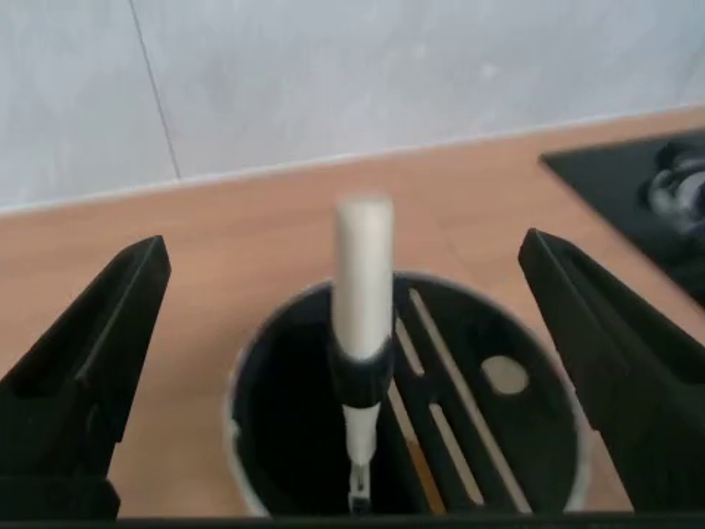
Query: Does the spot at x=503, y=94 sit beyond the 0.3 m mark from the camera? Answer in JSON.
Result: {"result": true}
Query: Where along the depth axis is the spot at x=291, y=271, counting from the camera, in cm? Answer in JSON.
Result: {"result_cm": 52.8}
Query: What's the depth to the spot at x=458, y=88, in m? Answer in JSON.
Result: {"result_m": 0.716}
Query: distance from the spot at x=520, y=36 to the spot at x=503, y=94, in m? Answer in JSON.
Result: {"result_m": 0.086}
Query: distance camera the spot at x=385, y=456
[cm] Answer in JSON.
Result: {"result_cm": 18.4}
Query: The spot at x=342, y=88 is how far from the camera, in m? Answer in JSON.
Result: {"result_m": 0.656}
